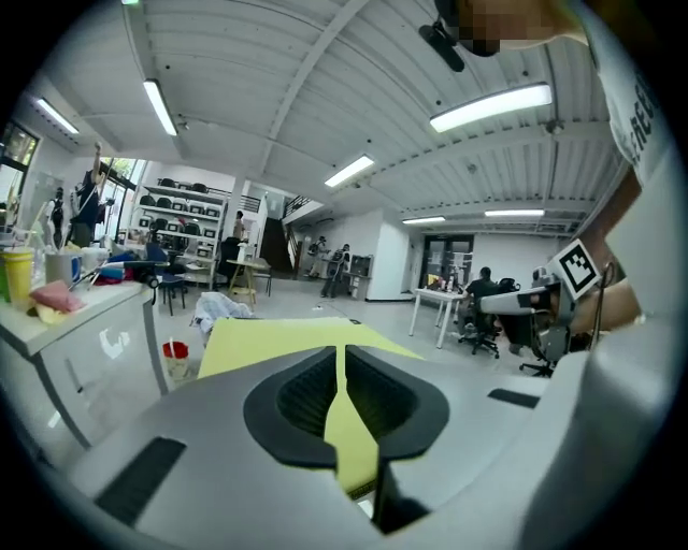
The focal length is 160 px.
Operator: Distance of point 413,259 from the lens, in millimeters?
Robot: Somewhere near 5421 millimeters.
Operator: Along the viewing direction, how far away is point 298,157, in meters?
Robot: That's 2.693 meters.
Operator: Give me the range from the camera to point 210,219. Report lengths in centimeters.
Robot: 259.6 centimeters or so.
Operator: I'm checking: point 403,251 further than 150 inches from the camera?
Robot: Yes.
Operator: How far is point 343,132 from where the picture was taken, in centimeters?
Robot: Roughly 193.5 centimeters from the viewpoint.
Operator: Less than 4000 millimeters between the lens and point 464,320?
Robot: Yes.
